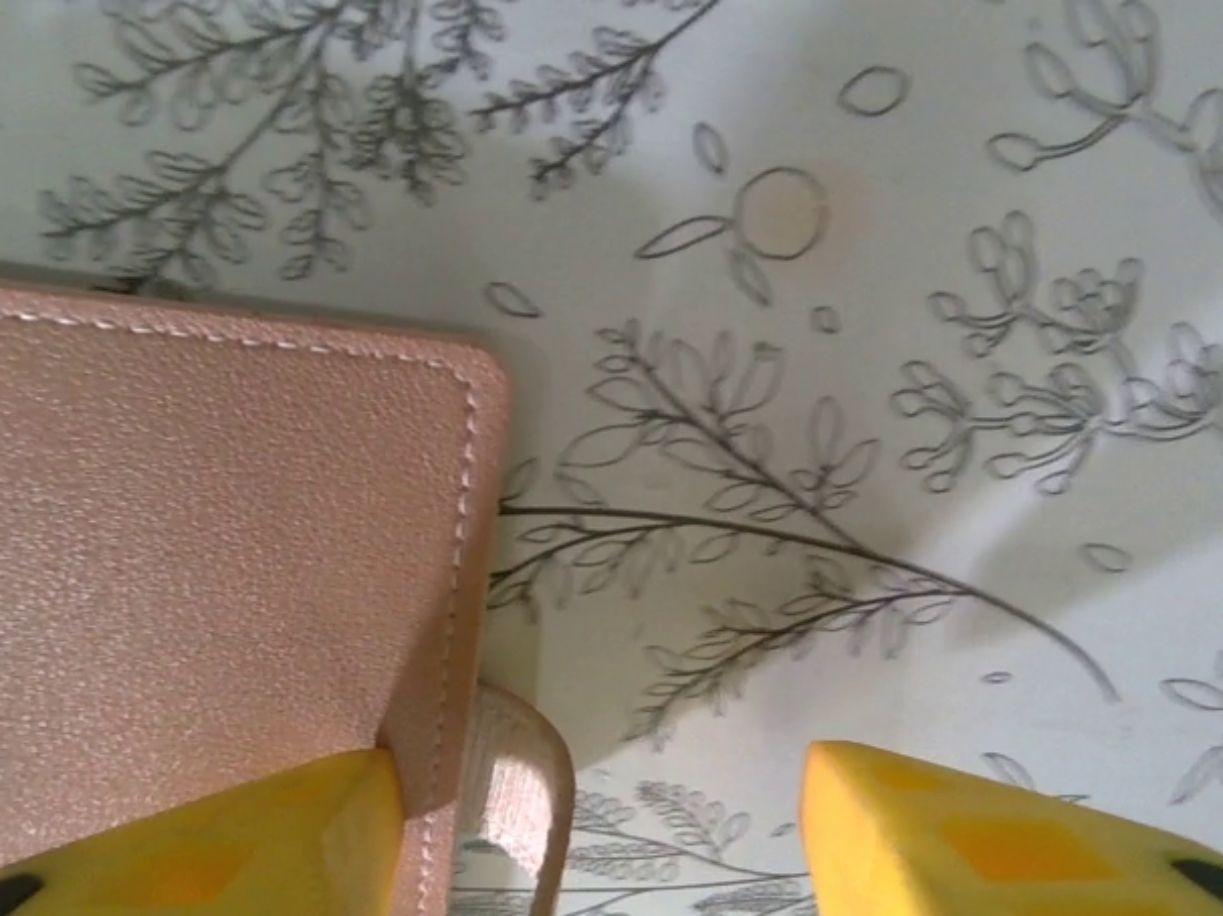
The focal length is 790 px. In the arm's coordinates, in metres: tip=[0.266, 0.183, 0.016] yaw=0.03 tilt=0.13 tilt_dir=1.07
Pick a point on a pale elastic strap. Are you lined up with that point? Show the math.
Pale elastic strap: at (519, 781)
Going straight down, the gripper lands at: (597, 752)
Error right in the picture ≈ -0.010 m
Error up in the picture ≈ -0.002 m
Picture right, in the arm's axes = (cos(yaw), sin(yaw)) = (cos(0.03), sin(0.03)) = (1.000, 0.030)
Picture up, in the arm's axes = (-sin(yaw), cos(yaw)) = (-0.030, 1.000)
Move = error right · picture right + error up · picture up = -0.010 · (1.000, 0.030) + (-0.002) · (-0.030, 1.000) = (-0.010, -0.002) m
Target = tip + move = (0.266, 0.183) + (-0.010, -0.002) = (0.256, 0.181) m
Length of the move = √((-0.010)² + (-0.002)²) = 0.010 m
Lined up (within 0.02 m)? 0.010 < 0.02, so yes
